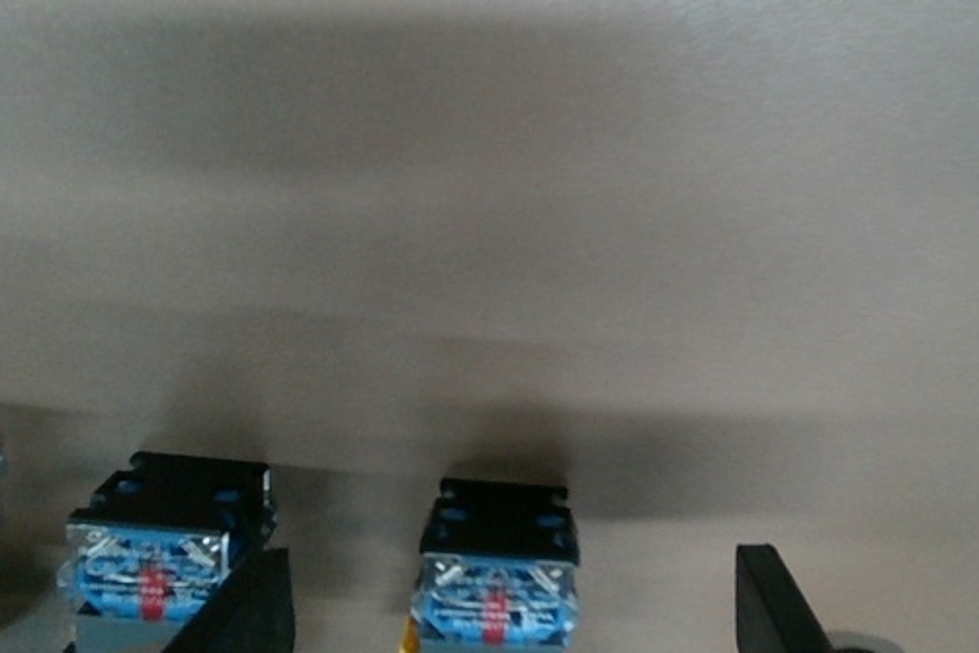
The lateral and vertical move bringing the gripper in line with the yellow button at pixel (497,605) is 4 mm to the left and 11 mm down.
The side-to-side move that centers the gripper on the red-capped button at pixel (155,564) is 80 mm to the left.
